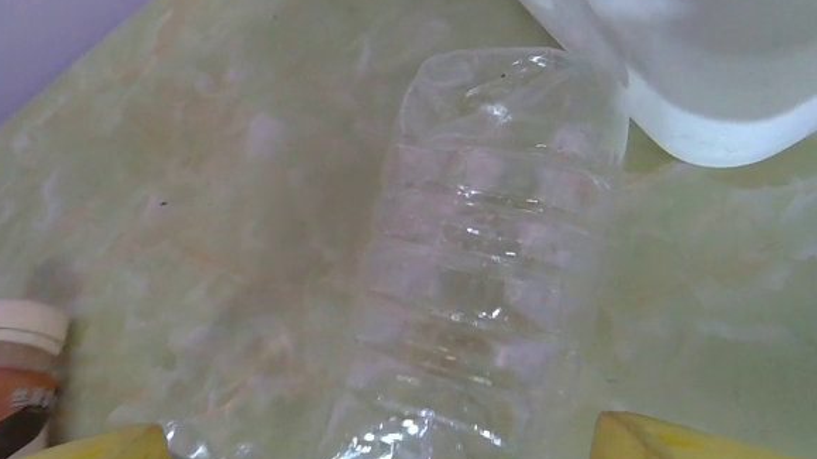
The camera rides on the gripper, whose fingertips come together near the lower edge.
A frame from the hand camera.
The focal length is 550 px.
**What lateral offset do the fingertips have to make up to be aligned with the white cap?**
133mm left

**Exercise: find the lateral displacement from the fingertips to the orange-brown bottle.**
132mm left

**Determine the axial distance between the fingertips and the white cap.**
106mm

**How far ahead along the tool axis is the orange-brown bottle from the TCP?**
80mm

